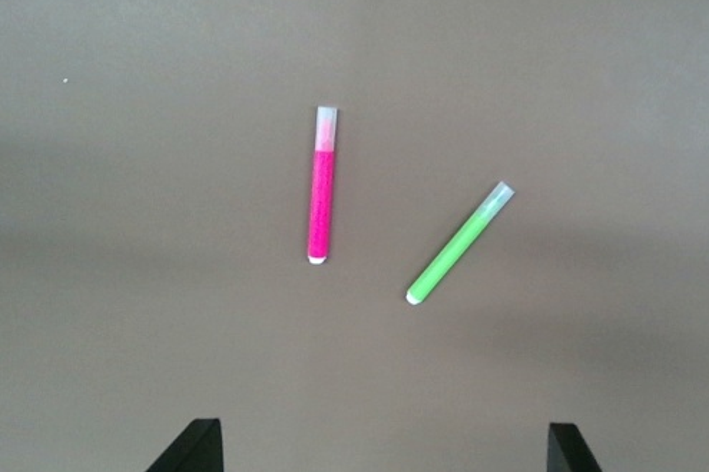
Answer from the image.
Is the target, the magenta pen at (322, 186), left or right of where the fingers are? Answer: left
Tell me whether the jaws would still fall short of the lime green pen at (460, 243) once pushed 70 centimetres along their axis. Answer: no
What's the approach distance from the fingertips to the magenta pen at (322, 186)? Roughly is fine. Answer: 31 centimetres
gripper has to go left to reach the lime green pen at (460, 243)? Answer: no
